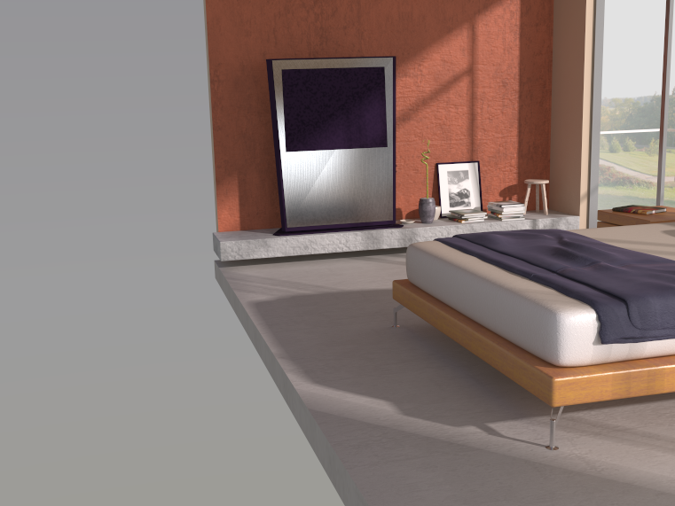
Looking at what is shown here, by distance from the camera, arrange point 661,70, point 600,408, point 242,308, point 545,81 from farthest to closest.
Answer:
point 661,70, point 545,81, point 242,308, point 600,408

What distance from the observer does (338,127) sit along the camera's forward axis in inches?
284

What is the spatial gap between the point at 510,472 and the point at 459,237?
214 centimetres

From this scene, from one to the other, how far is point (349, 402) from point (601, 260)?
4.85ft

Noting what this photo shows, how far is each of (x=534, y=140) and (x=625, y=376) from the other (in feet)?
17.3

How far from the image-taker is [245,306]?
5.75m

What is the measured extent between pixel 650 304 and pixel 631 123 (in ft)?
70.8

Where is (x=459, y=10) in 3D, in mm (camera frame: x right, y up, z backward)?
(1185, 2375, -7770)

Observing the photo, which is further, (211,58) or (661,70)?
(661,70)

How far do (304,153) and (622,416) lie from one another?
422 centimetres

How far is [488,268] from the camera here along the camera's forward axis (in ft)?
13.5

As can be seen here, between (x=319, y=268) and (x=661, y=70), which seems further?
(x=661, y=70)

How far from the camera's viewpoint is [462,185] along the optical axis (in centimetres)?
804

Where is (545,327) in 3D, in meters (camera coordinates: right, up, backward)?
(0.87, -0.31, -3.34)

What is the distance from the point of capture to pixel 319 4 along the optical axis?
741cm

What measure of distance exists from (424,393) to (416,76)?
4554 millimetres

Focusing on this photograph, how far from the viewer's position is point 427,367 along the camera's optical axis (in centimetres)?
431

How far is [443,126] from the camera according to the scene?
7.93 m

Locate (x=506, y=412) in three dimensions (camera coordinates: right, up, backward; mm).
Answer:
(777, -738, -3667)

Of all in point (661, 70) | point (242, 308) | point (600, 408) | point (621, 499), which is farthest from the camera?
point (661, 70)

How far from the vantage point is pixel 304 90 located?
709 centimetres

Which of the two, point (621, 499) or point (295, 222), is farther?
point (295, 222)

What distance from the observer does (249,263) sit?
7336 millimetres
